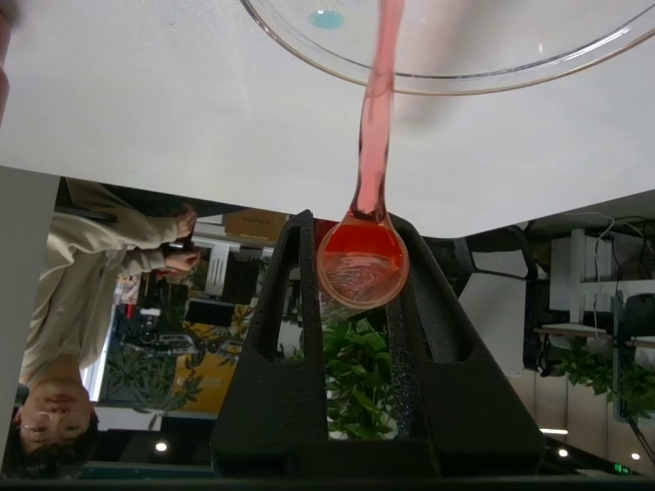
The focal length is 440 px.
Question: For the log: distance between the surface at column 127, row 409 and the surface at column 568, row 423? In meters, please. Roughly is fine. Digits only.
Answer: 3.7

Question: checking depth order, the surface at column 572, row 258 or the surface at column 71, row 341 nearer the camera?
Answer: surface at column 71, row 341

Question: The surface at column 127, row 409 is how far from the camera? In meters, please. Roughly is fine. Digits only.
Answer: 3.5

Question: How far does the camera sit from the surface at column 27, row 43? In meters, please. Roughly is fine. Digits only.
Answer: 0.2

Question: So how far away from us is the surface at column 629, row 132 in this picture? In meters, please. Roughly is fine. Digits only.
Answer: 0.2

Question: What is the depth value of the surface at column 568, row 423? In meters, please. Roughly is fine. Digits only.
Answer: 3.9

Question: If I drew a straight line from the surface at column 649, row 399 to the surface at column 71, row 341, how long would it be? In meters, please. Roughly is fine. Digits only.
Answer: 3.0

